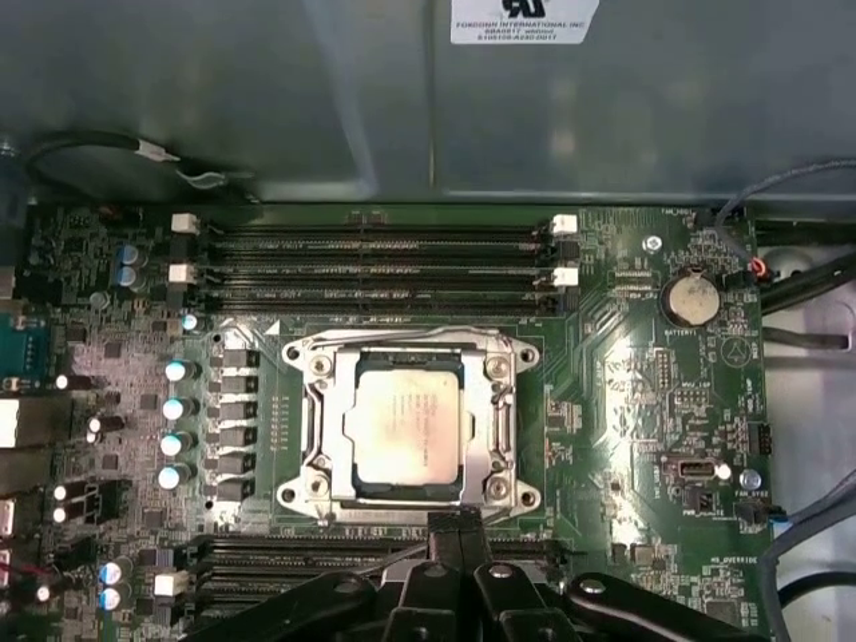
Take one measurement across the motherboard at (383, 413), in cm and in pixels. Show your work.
True span ≈ 14.0 cm
Endpoints: (382, 207), (385, 558)
Span in the image = sqrt((385 - 382)^2 + (558 - 207)^2) = 351 px
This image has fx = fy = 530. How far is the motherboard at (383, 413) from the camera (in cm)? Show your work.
Distance = focal length * true span / span in the image = 530 * 14.0 / 351 = 21.1 cm
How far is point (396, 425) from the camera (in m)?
0.203
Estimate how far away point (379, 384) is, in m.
0.205
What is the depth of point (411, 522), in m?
0.206
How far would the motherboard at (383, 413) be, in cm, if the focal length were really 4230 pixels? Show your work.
Distance = focal length * true span / span in the image = 4230 * 14.0 / 351 = 168.7 cm
